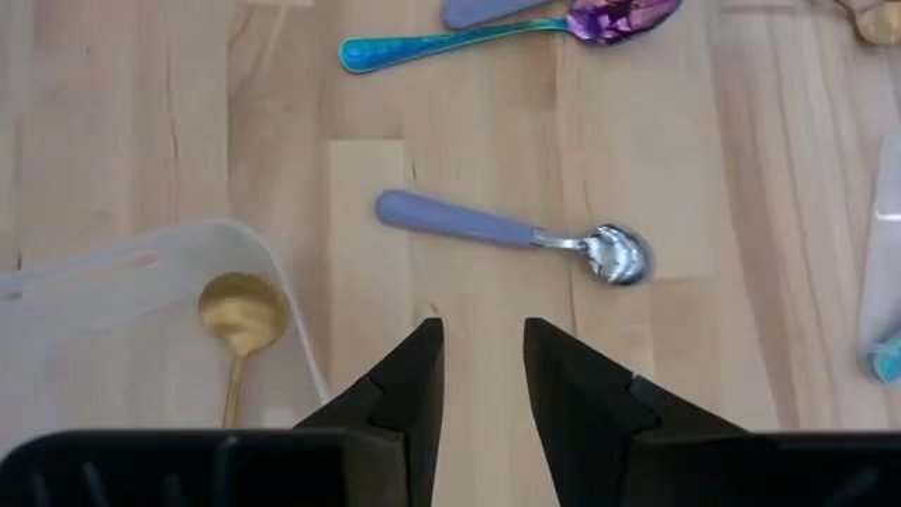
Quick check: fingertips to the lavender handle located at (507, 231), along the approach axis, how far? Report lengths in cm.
Around 14.3 centimeters to go.
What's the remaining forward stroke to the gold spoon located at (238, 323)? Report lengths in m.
Looks like 0.089 meters.
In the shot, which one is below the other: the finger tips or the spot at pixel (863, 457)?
The spot at pixel (863, 457) appears below the finger tips in the shot.
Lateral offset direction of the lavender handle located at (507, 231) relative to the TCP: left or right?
That's right.
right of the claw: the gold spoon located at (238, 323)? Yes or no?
no
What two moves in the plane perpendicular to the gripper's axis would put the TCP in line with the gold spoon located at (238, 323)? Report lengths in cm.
Go 10.6 centimeters to the left and 4.7 centimeters down.
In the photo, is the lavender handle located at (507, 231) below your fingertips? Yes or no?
No.
